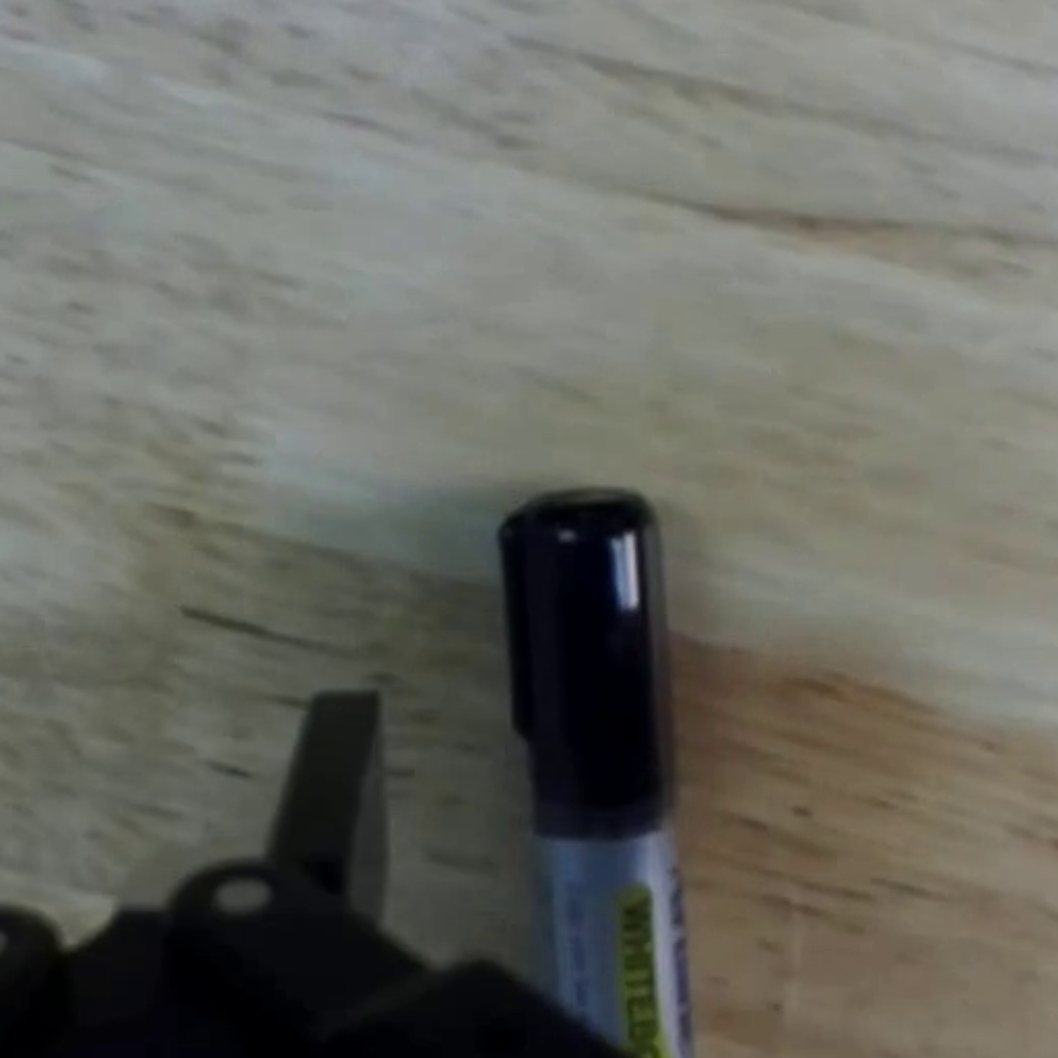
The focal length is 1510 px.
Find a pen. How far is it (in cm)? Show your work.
Position in the image: (599, 669)
Opposite edges: (530, 790), (666, 780)
Size in pixels = √((666 - 530)² + (790 - 780)²) = 136 px
Real size ≈ 1.6 cm
Distance = focal length · real size / size in pixels = 1510 · 1.6 / 136 = 17.8 cm
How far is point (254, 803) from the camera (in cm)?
19.5
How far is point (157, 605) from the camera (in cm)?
19.1
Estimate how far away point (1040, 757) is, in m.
0.193
